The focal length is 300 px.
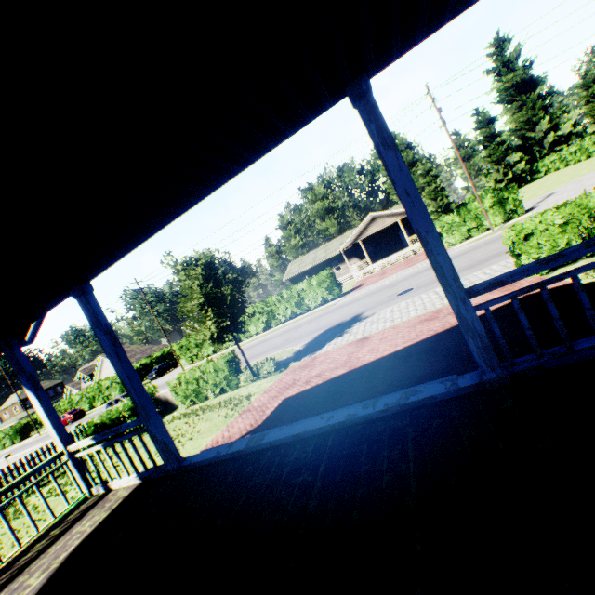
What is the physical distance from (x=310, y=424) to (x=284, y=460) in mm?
606

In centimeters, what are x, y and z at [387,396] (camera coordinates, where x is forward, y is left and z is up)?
(410, -124, -136)

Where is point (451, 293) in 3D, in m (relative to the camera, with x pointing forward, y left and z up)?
(3.12, -1.62, 0.04)

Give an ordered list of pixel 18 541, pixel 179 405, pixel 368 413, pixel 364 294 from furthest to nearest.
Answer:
1. pixel 364 294
2. pixel 179 405
3. pixel 18 541
4. pixel 368 413

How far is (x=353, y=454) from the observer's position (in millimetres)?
3252

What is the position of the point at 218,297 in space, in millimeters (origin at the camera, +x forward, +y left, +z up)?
(13023, 3439, -20)

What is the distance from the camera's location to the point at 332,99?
3.13 meters

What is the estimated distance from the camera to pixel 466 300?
3.10m

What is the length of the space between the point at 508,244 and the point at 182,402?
53.6ft

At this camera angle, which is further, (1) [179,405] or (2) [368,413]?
(1) [179,405]

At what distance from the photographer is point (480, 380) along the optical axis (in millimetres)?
3271

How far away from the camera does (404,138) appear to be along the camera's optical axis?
2830 inches

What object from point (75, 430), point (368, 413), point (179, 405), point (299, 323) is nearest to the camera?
point (368, 413)

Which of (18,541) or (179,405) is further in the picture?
(179,405)

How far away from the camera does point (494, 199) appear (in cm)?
2389

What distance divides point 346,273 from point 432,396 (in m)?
40.3

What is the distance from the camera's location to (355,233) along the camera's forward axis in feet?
120

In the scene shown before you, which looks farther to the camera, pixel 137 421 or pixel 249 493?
pixel 137 421

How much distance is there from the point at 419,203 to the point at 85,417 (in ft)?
161

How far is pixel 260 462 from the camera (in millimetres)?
4020

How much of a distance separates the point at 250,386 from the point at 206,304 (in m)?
4.22

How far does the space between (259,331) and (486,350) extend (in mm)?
30350

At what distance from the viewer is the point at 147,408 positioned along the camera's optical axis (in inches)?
195
